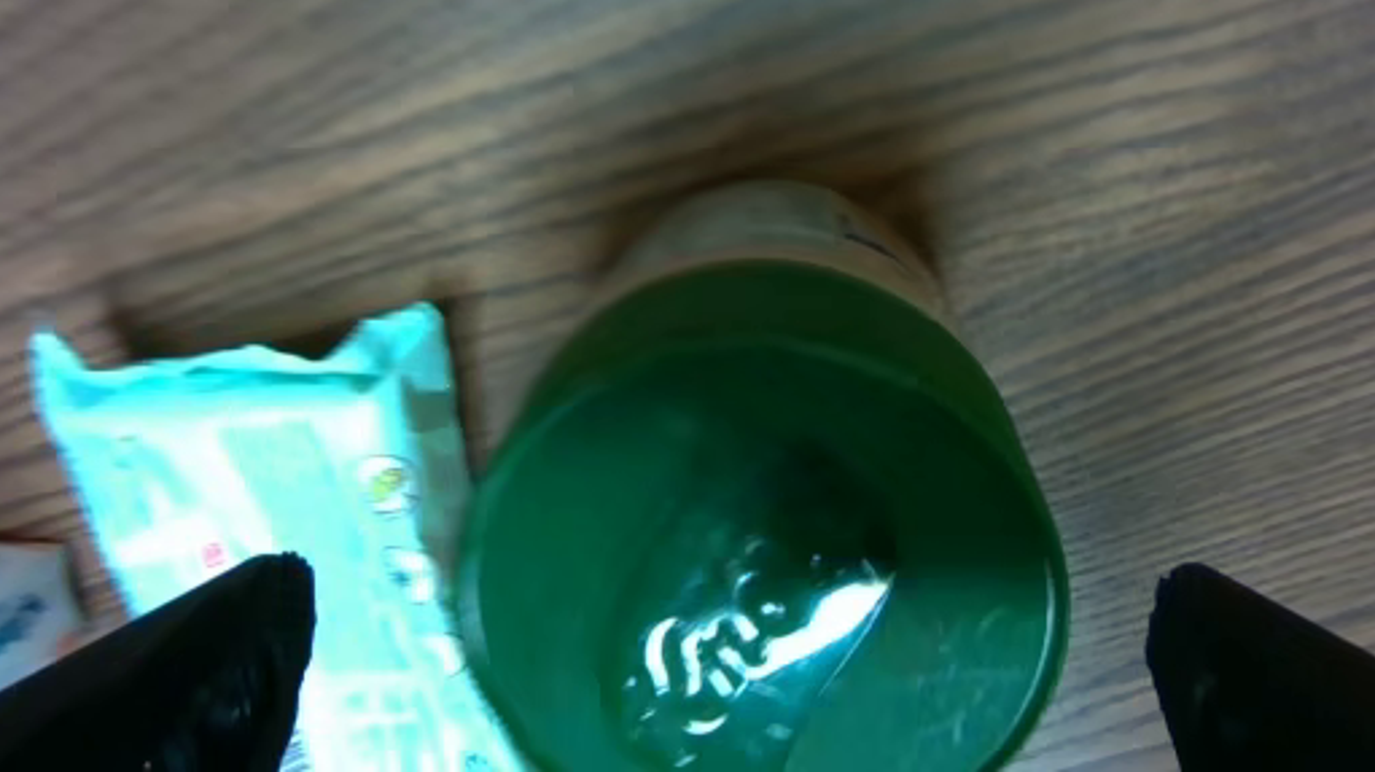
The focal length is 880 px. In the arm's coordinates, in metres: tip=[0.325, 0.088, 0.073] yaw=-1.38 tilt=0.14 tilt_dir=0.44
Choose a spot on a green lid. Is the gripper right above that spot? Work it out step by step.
Green lid: at (765, 579)
Spot straight below the gripper: (735, 605)
Error right in the image ~ 0.003 m
Error up in the image ~ 0.006 m
Image right, in the arm's axes = (cos(yaw), sin(yaw)) = (cos(-1.38), sin(-1.38)) = (0.190, -0.982)
Image up, in the arm's axes = (-sin(yaw), cos(yaw)) = (0.982, 0.190)
Move = error right * image right + error up * image up = 0.003 * (0.190, -0.982) + 0.006 * (0.982, 0.190) = (0.006, -0.002) m
Goal = tip + move = (0.325, 0.088) + (0.006, -0.002) = (0.331, 0.086) m
Length of the move = sqrt(0.006**2 + (-0.002)**2) = 0.006 m
Lined up (within 0.02 m)? 0.006 < 0.02, so yes
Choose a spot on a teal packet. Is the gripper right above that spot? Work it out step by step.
Teal packet: at (251, 450)
Spot straight below the gripper: (735, 605)
Error right in the image ~ -0.088 m
Error up in the image ~ -0.012 m (as if seen from straight overhead; perspective puts the point's pixel above the landing spot)
Image right, in the arm's axes = (cos(yaw), sin(yaw)) = (cos(-1.38), sin(-1.38)) = (0.190, -0.982)
Image up, in the arm's axes = (-sin(yaw), cos(yaw)) = (0.982, 0.190)
Move = error right * image right + error up * image up = -0.088 * (0.190, -0.982) + (-0.012) * (0.982, 0.190) = (-0.029, 0.084) m
Goal = tip + move = (0.325, 0.088) + (-0.029, 0.084) = (0.296, 0.172) m
Length of the move = sqrt((-0.029)**2 + 0.084**2) = 0.089 m
Lined up (within 0.02 m)? 0.089 >= 0.02, so no
